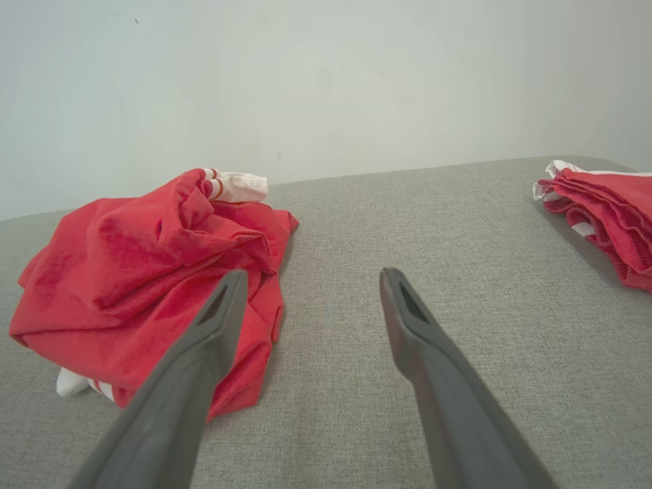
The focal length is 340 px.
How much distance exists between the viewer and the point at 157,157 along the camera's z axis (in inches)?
25.53

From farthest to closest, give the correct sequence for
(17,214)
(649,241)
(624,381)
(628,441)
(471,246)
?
(17,214), (471,246), (649,241), (624,381), (628,441)

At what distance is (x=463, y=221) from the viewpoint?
308 millimetres

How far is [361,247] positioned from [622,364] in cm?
18.8

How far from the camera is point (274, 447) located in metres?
0.165

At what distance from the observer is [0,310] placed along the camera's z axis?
28.6cm

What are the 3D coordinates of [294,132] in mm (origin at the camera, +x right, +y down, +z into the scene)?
(-57, -200, 611)

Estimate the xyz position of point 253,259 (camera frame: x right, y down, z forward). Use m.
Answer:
(-0.051, 0.010, 0.235)

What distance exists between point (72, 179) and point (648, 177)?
89.8 centimetres

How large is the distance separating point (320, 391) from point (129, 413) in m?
0.140

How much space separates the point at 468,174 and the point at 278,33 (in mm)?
371

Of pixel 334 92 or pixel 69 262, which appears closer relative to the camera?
pixel 69 262

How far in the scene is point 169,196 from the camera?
0.192 metres

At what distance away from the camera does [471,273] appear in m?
0.246

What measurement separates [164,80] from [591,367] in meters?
0.684

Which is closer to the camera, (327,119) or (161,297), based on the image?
(161,297)

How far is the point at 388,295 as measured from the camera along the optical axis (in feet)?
0.320

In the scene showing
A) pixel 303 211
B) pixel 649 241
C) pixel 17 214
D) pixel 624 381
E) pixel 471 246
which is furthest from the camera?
pixel 17 214

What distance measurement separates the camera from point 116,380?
0.163 meters

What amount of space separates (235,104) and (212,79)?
0.168 feet

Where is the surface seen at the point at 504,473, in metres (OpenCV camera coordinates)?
(0.030, 0.038, 0.051)

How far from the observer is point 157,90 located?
1.940ft
